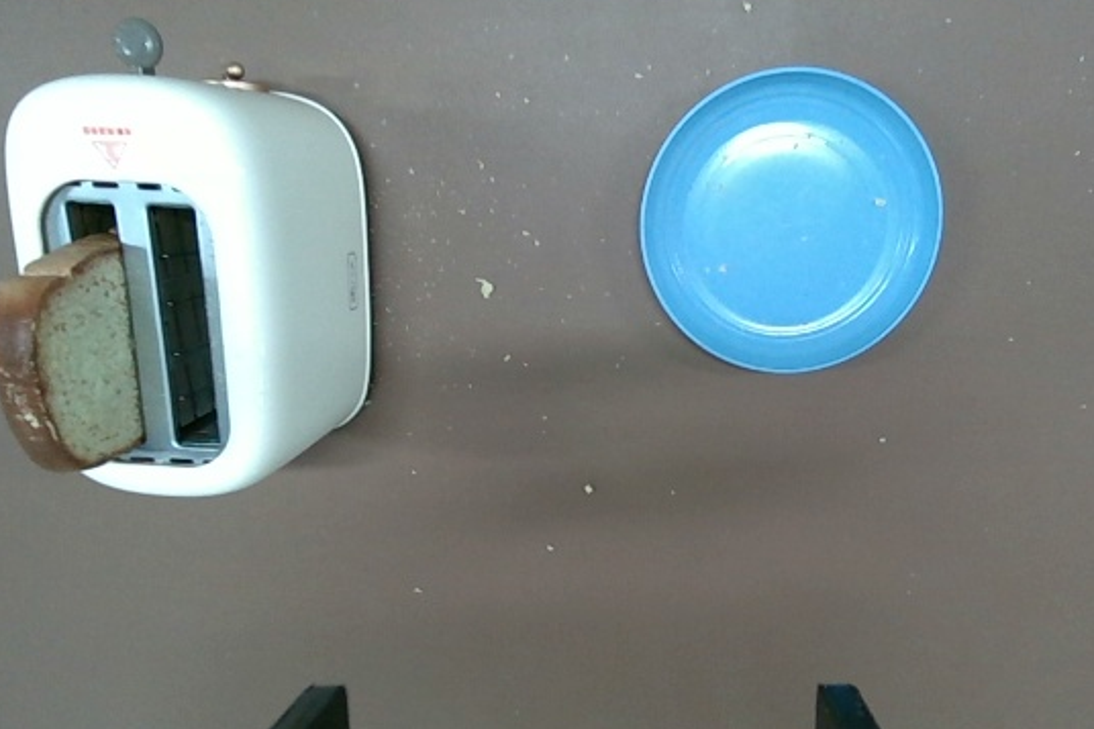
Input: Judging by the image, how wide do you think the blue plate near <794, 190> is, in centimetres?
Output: Around 19.7 cm.
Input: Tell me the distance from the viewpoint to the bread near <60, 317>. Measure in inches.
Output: Around 14.2 in.
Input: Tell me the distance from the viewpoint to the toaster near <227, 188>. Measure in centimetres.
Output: Around 39.1 cm.
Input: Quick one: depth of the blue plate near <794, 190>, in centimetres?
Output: Around 53.0 cm.
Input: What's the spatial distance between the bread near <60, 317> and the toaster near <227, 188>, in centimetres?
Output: Around 9.6 cm.
